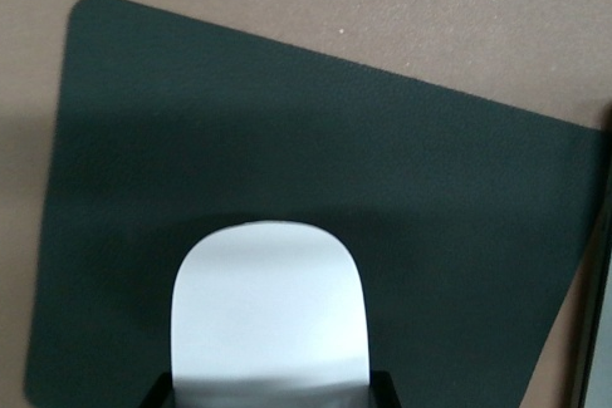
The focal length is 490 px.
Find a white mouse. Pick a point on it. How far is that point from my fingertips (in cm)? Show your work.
Where the fingertips would meet: pixel (276, 394), depth: about 16.4 cm
White mouse: pixel (270, 358), depth: about 14.6 cm
Forward = object depth - fingertip depth = 14.6 - 16.4 = -1.8 cm
Right of the fingertips: about 0.0 cm
Down from the fingertips: about -1.8 cm
Straight-line distance = sqrt(forward^2 + right^2 + down^2) = sqrt((-1.8)^2 + 0.0^2 + (-1.8)^2) = 2.5 cm
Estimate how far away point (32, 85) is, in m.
0.164
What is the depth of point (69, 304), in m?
0.185
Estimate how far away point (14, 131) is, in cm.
16.7
